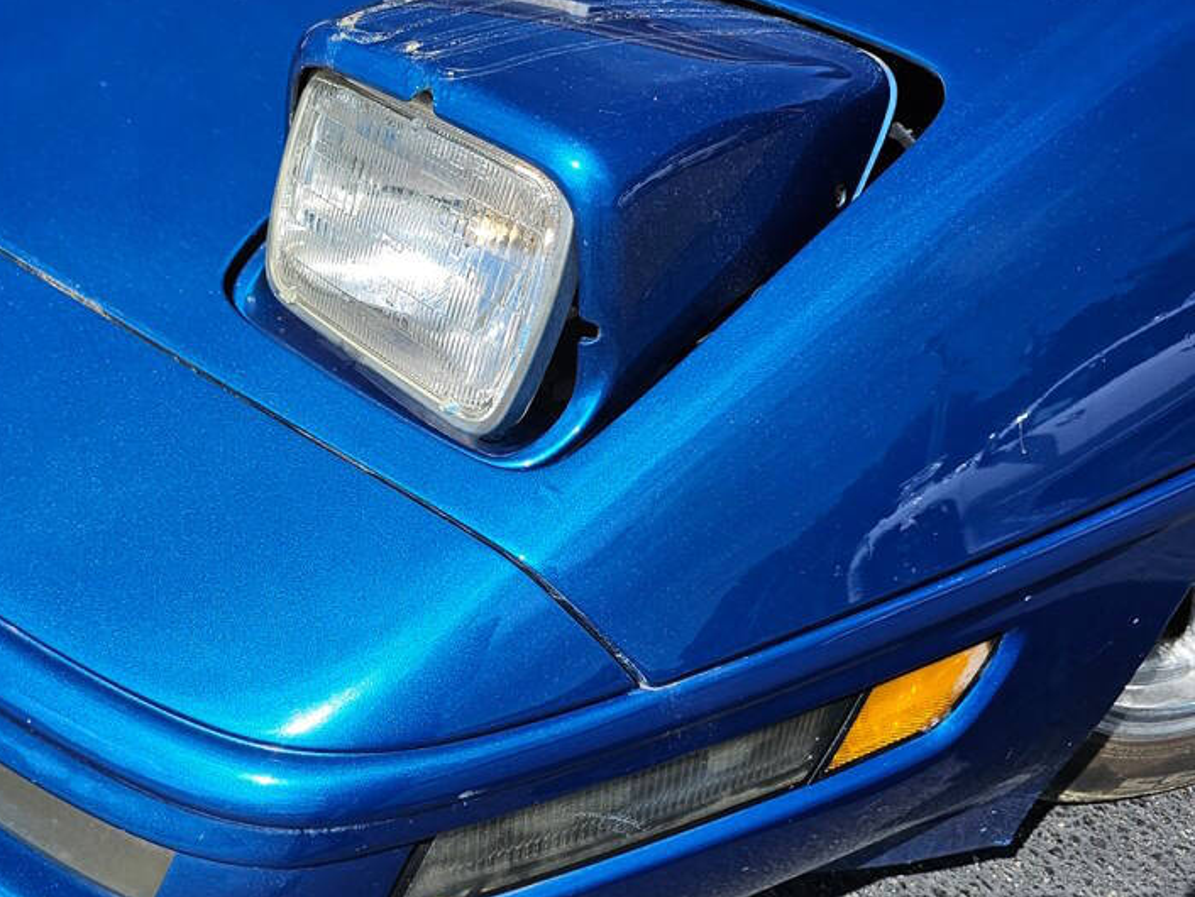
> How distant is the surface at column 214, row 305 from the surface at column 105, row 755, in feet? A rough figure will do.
Straight-line distance, the surface at column 105, row 755 to the surface at column 214, row 305: 1 ft.
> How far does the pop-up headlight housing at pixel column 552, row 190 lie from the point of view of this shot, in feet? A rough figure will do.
The photo places the pop-up headlight housing at pixel column 552, row 190 at a depth of 5 ft.
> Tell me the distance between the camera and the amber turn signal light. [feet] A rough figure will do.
Relative to the camera, the amber turn signal light sits at a depth of 5 ft.
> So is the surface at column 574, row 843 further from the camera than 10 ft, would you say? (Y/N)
N.
